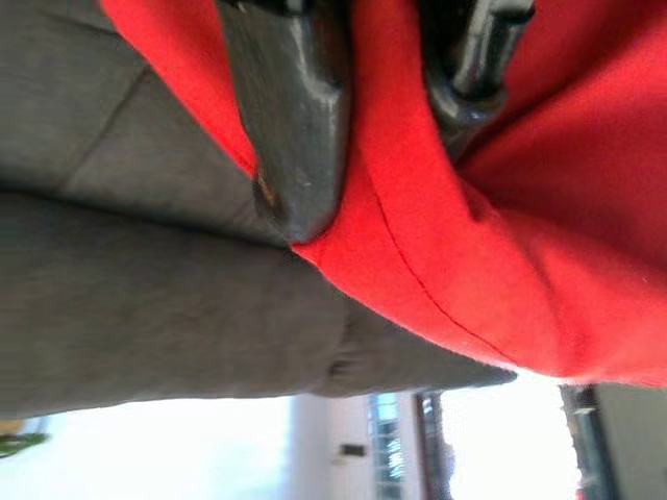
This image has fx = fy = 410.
whats closer to the camera pixel column 130, row 370 or pixel column 352, row 158
(A) pixel column 130, row 370
(B) pixel column 352, row 158
Answer: (B) pixel column 352, row 158
From pixel column 562, row 104, how far is pixel column 352, row 158?
(A) 2.4 inches
(B) 1.7 inches
(C) 3.3 inches
Answer: (A) 2.4 inches
Please verify whether the lens is less than 2 inches from pixel column 450, row 260.
(A) No
(B) Yes
Answer: (A) No
Judging by depth only, is pixel column 380, row 371 nearer to the viewer than pixel column 587, row 322?
(A) No
(B) Yes
Answer: (A) No
